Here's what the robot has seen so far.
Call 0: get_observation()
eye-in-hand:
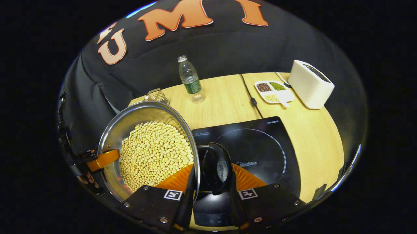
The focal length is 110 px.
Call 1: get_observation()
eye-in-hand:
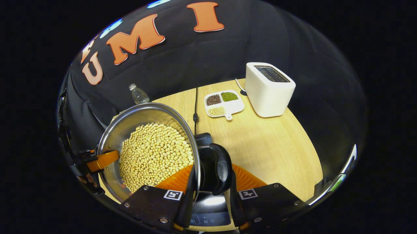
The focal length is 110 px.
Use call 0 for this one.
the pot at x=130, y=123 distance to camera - 211 millimeters
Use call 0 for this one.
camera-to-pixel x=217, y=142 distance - 262 millimeters
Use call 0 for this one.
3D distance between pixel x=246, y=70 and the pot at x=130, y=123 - 620 millimeters
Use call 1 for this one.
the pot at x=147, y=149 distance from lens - 193 millimeters
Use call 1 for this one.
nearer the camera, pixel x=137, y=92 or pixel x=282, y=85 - pixel x=282, y=85
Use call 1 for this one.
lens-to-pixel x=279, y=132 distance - 284 millimeters
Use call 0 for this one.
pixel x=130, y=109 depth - 190 millimeters
